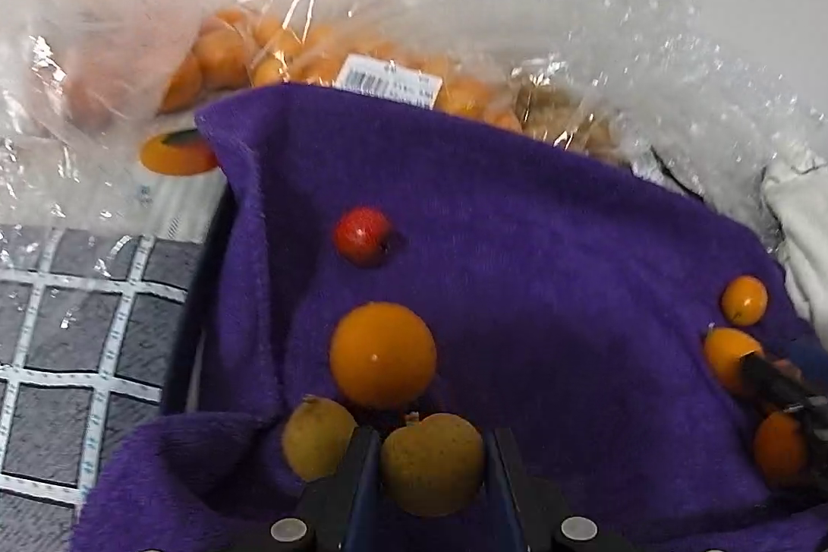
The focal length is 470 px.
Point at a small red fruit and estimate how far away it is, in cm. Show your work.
Location: (360, 235)
Edge pixels: (352, 262), (370, 208)
Size in pixels = √((370 - 352)² + (262 - 208)²) = 57 px
Real size ≈ 2.2 cm
Depth = focal length × real size / size in pixels = 470 × 2.2 / 57 = 18.1 cm
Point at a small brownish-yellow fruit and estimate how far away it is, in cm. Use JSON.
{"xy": [318, 430], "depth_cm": 12.5}
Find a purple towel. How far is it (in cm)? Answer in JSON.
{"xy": [567, 286], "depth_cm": 21.9}
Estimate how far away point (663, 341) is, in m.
0.222
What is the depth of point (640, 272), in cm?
24.7
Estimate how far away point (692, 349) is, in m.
0.224
